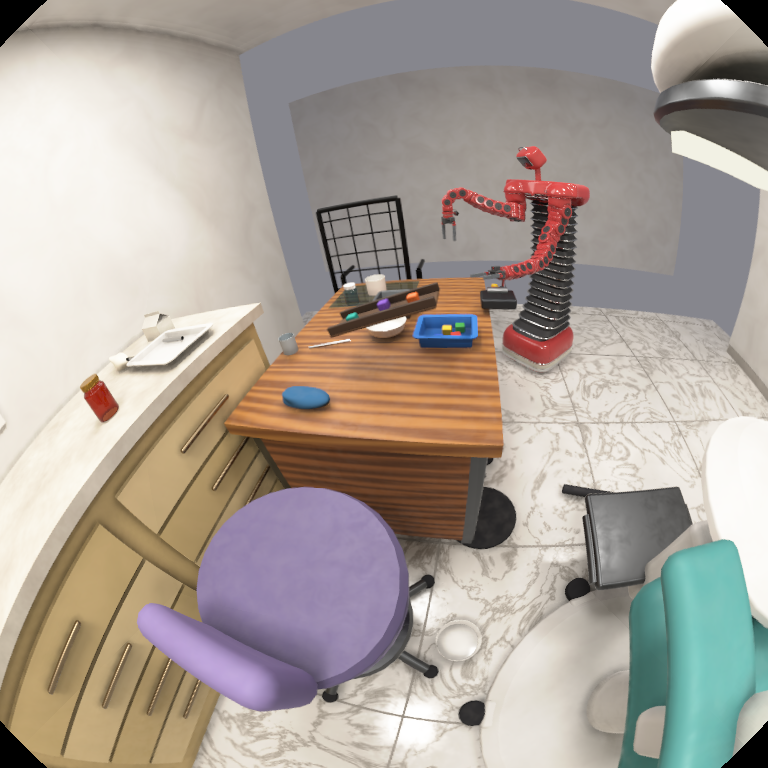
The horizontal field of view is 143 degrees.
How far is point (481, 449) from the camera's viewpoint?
73.8cm

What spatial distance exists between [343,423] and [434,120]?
4.66 m

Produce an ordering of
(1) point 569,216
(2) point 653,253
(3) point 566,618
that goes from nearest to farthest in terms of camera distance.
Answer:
1. (3) point 566,618
2. (1) point 569,216
3. (2) point 653,253

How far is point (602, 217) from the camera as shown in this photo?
135.46 inches

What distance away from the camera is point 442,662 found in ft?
2.67

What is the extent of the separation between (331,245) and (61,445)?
5031 mm

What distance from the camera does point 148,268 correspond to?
4.104 feet

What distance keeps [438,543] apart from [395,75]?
17.911ft

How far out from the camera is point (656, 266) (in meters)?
3.52

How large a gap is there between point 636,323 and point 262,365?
342.2 cm

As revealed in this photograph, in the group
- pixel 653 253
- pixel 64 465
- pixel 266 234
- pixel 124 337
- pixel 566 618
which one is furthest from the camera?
pixel 653 253

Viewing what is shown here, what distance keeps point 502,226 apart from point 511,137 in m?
1.44

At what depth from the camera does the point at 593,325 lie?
2498mm

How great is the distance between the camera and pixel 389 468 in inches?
37.70

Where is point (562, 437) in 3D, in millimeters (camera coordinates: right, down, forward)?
(1047, 314, 1580)

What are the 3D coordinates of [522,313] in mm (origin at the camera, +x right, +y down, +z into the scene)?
(1058, -539, 2149)

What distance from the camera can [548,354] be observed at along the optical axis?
1957 millimetres

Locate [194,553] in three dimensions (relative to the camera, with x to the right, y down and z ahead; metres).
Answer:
(-0.634, 0.567, 0.785)

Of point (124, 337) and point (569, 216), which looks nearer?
point (124, 337)

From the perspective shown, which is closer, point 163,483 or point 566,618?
point 163,483

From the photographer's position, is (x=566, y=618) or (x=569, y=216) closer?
(x=566, y=618)

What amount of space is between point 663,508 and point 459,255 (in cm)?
455.0

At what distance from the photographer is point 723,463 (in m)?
0.30
